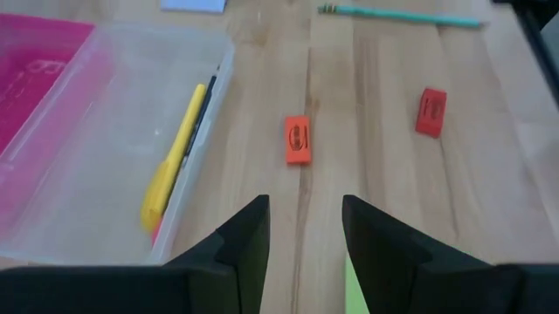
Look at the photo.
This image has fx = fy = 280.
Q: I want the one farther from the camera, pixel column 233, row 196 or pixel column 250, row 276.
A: Pixel column 233, row 196
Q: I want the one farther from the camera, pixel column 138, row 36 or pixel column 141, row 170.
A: Pixel column 138, row 36
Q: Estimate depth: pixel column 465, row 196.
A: 21.5 cm
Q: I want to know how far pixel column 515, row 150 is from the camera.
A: 23.4 cm
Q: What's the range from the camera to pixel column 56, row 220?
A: 20.9 cm
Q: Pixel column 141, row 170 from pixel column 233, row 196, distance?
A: 8.0 cm
